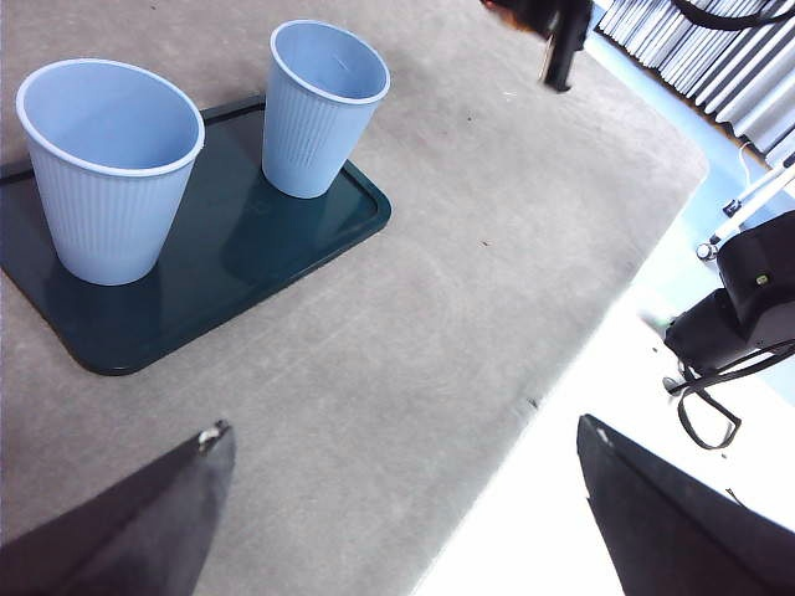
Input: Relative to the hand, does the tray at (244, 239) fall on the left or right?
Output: left
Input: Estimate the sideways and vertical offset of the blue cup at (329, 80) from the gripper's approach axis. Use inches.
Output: left: 2 / up: 3
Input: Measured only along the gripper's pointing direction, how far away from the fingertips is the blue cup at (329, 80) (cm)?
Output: 35
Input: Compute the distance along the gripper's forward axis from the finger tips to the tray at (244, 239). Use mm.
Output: 286
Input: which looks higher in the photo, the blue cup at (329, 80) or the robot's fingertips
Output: the blue cup at (329, 80)
